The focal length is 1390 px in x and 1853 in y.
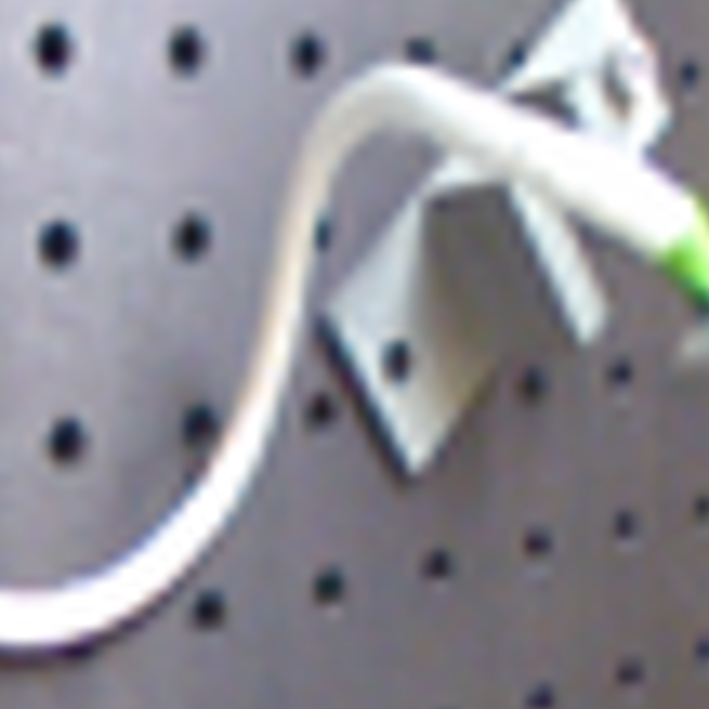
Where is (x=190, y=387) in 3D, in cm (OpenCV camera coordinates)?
(-2.9, 0.4, 24.0)

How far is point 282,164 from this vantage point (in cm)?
25.0

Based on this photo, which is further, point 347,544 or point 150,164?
point 347,544

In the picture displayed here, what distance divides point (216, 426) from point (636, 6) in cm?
12.1

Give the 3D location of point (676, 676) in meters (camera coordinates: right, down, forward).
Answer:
(0.072, 0.055, 0.303)

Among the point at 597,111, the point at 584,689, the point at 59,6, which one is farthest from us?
the point at 584,689

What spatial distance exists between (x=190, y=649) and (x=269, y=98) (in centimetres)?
7.5

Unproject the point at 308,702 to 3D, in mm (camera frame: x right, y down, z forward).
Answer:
(-9, 48, 252)

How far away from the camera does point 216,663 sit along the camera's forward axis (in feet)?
0.796

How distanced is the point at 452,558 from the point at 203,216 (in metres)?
0.074

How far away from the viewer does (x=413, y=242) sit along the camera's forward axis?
0.856ft

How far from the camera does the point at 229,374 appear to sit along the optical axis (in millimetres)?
244

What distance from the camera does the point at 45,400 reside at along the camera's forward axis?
0.741 ft

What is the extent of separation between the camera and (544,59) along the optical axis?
27.9 centimetres

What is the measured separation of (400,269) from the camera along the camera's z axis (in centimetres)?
25.9

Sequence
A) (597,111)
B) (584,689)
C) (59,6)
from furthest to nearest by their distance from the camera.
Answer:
1. (584,689)
2. (597,111)
3. (59,6)

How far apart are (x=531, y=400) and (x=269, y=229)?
68 mm

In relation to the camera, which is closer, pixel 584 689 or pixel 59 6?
pixel 59 6

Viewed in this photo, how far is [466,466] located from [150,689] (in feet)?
0.239

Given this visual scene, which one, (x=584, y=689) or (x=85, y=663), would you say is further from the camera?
(x=584, y=689)

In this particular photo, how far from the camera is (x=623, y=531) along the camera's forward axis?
0.986 feet

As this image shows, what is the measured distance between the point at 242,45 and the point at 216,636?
7.9cm

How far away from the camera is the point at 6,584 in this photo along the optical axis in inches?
8.75
